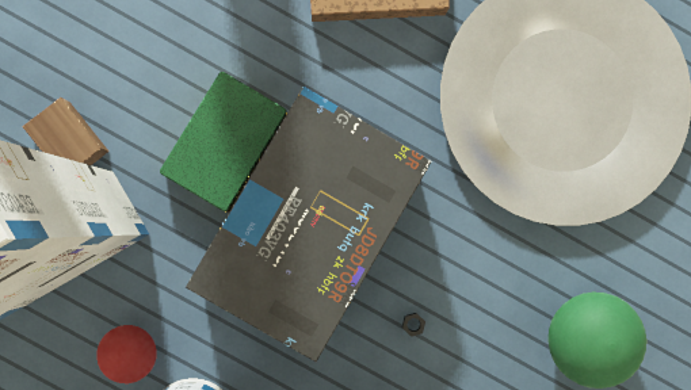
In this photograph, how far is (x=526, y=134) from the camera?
0.695 metres

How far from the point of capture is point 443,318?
691mm

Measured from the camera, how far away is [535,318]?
2.275ft

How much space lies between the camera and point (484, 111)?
691mm

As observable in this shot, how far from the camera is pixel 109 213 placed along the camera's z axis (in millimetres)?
587

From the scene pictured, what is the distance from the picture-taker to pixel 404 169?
0.608 m

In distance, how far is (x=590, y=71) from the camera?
698mm

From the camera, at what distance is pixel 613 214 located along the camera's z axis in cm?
68.3

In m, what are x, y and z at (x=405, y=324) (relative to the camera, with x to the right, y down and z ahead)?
(0.046, 0.099, 0.681)
